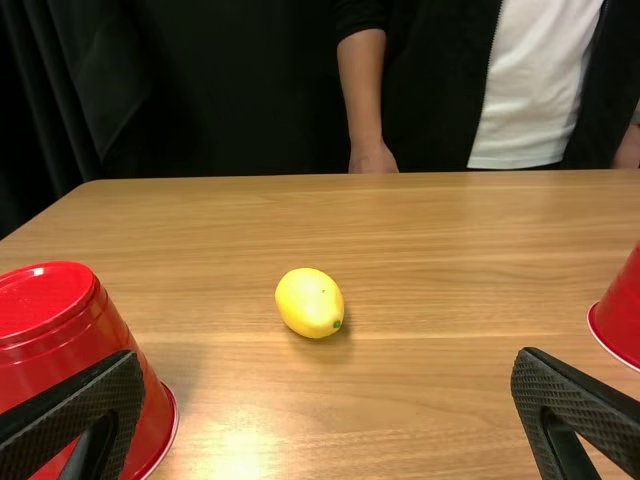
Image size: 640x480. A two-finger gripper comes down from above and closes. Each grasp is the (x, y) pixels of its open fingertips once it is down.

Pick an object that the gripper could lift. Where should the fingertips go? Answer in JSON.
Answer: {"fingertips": [[263, 328], [354, 300]]}

